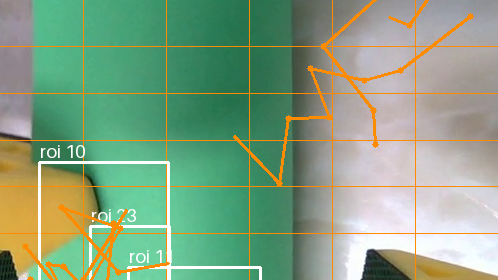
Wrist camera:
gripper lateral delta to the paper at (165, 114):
left 0.6 cm
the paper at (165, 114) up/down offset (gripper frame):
up 1.9 cm
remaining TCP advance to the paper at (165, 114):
3.8 cm
